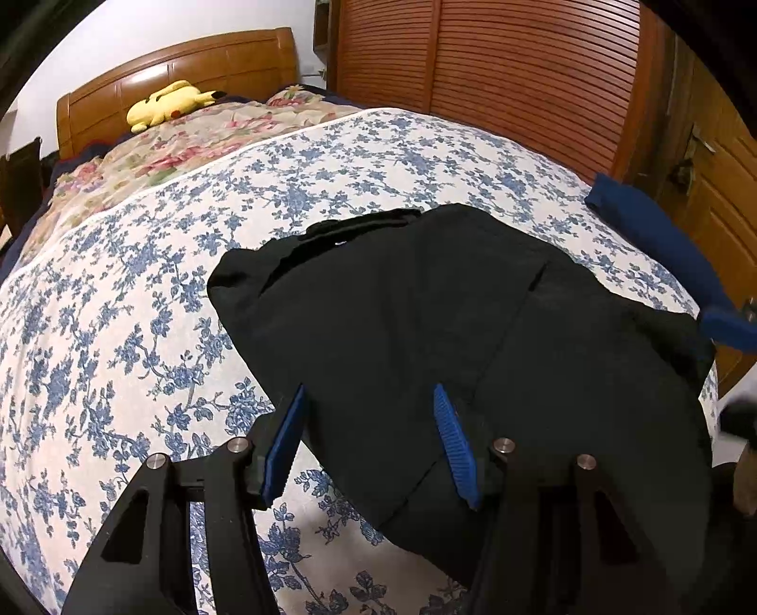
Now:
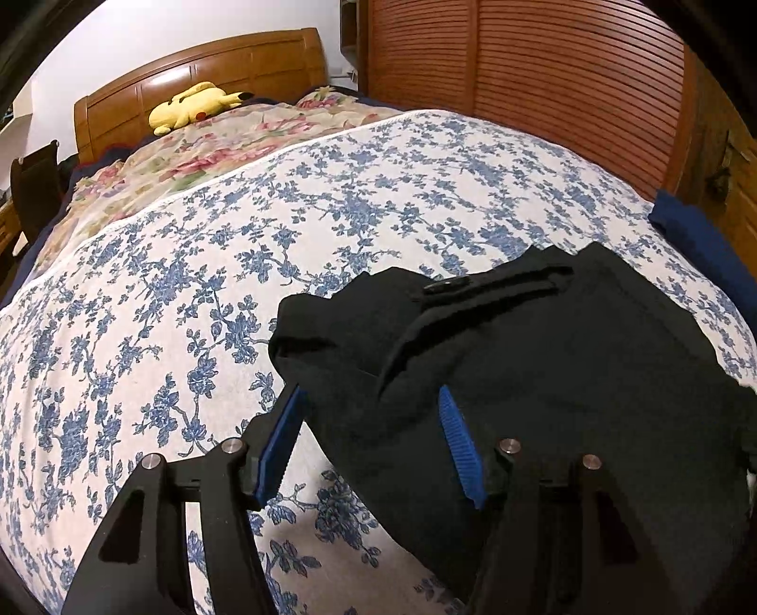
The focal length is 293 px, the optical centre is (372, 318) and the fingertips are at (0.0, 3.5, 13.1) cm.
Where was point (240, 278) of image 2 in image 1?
[196, 254]
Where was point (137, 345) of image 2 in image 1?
[115, 307]
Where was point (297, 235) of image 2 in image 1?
[243, 220]
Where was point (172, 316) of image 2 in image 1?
[143, 284]
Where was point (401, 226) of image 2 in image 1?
[328, 210]
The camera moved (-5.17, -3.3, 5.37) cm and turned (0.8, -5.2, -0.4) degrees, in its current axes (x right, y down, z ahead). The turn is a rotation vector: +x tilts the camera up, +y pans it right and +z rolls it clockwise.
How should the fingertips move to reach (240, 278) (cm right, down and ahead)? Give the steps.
Match in image 1: (196, 254)
Lens distortion: too large to triangulate
Depth ≈ 23.9 cm
Right of the camera ≈ -11.7 cm
Down from the camera ≈ -3.5 cm
From the fingertips = (right, down, depth) − fingertips = (-11.7, -3.5, 23.9) − (0.0, 3.5, 13.1) = (-11.7, -7.0, 10.8) cm
Between the fingers? no
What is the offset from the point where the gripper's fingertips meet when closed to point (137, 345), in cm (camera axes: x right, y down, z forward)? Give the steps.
Match in image 1: (115, 307)
Lens distortion: too large to triangulate
Depth ≈ 18.6 cm
Right of the camera ≈ -19.6 cm
Down from the camera ≈ 2.2 cm
From the fingertips = (right, down, depth) − fingertips = (-19.6, 2.2, 18.6) − (0.0, 3.5, 13.1) = (-19.6, -1.3, 5.5) cm
Between the fingers? no
